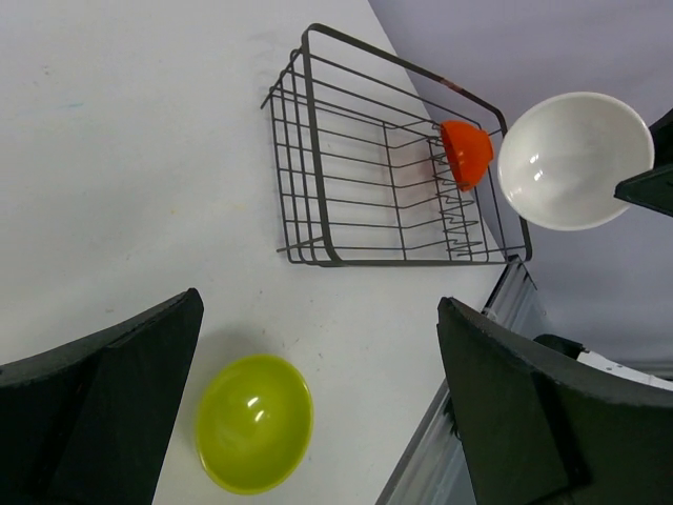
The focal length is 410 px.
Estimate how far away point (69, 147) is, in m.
0.344
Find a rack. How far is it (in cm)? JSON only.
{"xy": [372, 197], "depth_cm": 57.4}
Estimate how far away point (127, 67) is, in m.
0.390
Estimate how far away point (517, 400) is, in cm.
8.3
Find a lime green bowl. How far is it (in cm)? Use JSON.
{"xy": [256, 409], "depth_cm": 38.9}
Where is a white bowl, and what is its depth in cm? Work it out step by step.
Pixel: (580, 142)
Endpoints: (576, 93), (576, 229)
Size in pixels = 229 − 93 = 136 px
Physical size ≈ 11.1 cm
Distance from the camera = focal length × physical size / size in pixels = 410 × 11.1 / 136 = 33.5 cm
